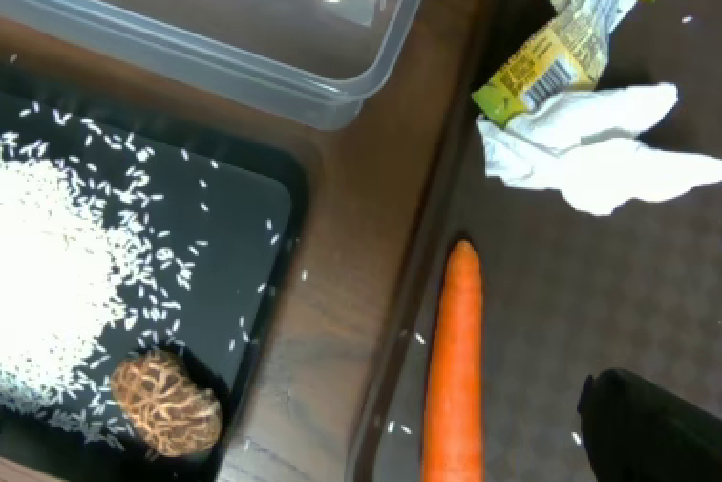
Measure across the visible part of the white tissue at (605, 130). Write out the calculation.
Actual span ≈ 6.1 cm
Edges: (596, 92), (623, 202)
Span in the image = √((623 - 596)² + (202 - 92)²) = 113 px
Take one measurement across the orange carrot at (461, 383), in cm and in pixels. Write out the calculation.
Actual span ≈ 2.6 cm
Edges: (428, 383), (480, 383)
Span in the image = 480 - 428 = 52 px
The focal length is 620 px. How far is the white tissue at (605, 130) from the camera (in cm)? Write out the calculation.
Distance from the camera = focal length × actual span / span in the image = 620 × 6.1 / 113 = 33.5 cm
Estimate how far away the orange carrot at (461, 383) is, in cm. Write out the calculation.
Distance from the camera = focal length × actual span / span in the image = 620 × 2.6 / 52 = 31.0 cm
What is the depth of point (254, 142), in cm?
36.2
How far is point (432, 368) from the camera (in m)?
0.326
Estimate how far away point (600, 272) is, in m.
0.344
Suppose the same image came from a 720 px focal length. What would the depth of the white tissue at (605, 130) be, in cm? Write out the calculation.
Distance from the camera = focal length × actual span / span in the image = 720 × 6.1 / 113 = 38.9 cm
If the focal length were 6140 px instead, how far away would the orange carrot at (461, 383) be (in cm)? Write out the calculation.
Distance from the camera = focal length × actual span / span in the image = 6140 × 2.6 / 52 = 307.0 cm
